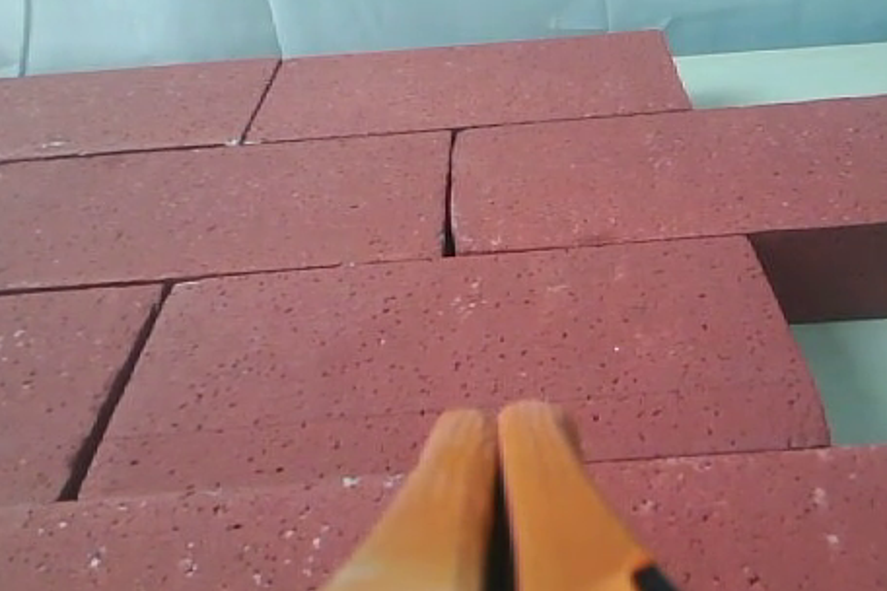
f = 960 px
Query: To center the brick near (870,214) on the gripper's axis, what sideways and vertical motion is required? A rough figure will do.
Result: right: 16 cm, down: 6 cm
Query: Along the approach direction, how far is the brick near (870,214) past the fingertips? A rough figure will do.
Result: 27 cm
